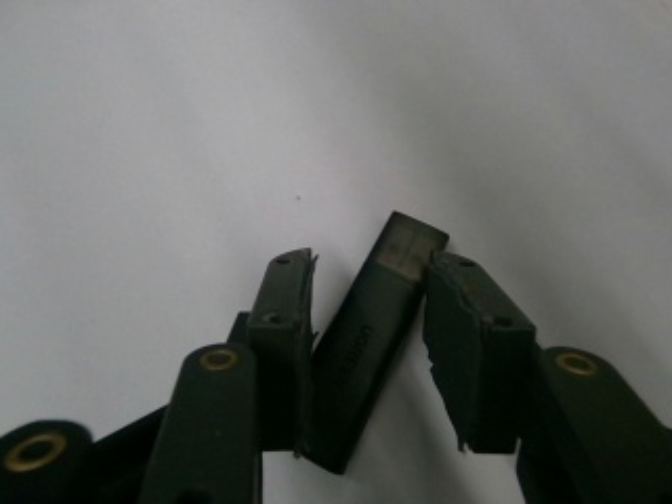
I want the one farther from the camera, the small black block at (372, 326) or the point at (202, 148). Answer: point at (202, 148)
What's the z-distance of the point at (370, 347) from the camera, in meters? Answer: 0.10
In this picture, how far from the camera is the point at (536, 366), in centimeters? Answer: 7
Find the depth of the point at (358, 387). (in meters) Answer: 0.10
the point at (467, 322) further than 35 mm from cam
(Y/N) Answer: Y
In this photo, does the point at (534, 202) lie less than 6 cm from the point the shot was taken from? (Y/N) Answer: N
